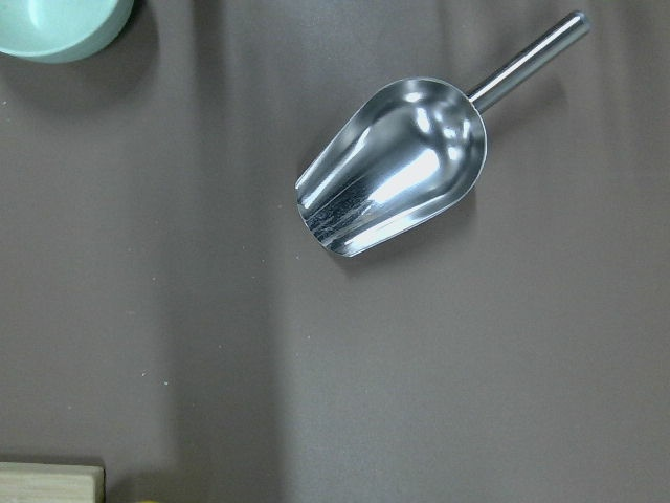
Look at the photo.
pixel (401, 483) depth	37.3 centimeters.
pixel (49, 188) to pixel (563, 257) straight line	41.0 centimeters.
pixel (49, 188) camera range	38.8 centimeters.
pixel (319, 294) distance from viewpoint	37.9 centimeters.
